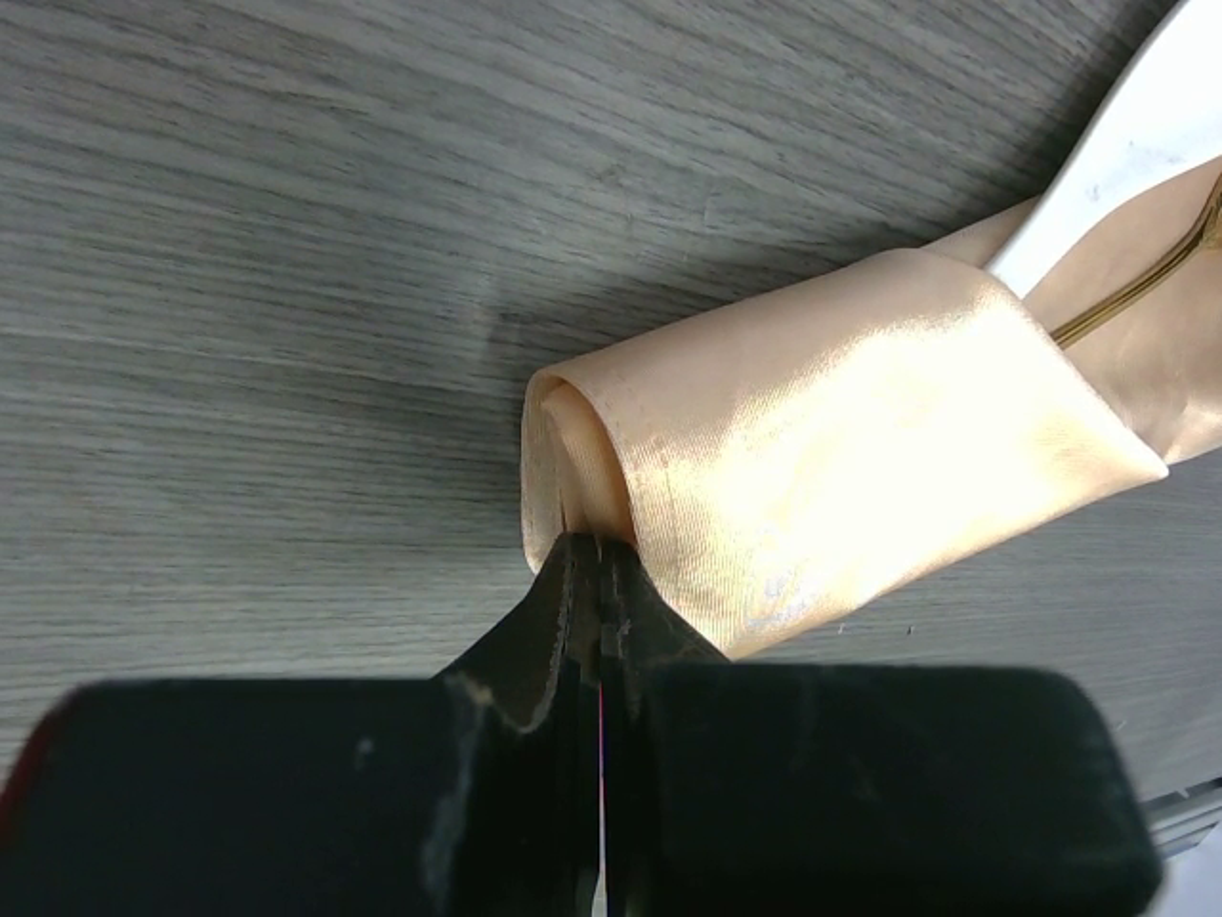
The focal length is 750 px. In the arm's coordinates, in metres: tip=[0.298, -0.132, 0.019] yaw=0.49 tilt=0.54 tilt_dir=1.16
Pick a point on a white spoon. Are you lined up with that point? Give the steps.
White spoon: pixel (1156, 128)
Going straight down, the gripper lands at: (579, 531)
Offset right in the picture ≈ 0.127 m
Offset up in the picture ≈ 0.073 m
Picture right, in the arm's axes = (cos(yaw), sin(yaw)) = (cos(0.49), sin(0.49)) = (0.882, 0.471)
Picture up, in the arm's axes = (-sin(yaw), cos(yaw)) = (-0.471, 0.882)
Move = offset right × picture right + offset up × picture up = 0.127 × (0.882, 0.471) + 0.073 × (-0.471, 0.882) = (0.078, 0.124) m
Goal = tip + move = (0.298, -0.132) + (0.078, 0.124) = (0.376, -0.008) m
Distance to move = √(0.078² + 0.124²) = 0.146 m
Lined up (within 0.02 m)? 0.146 ≥ 0.02, so no
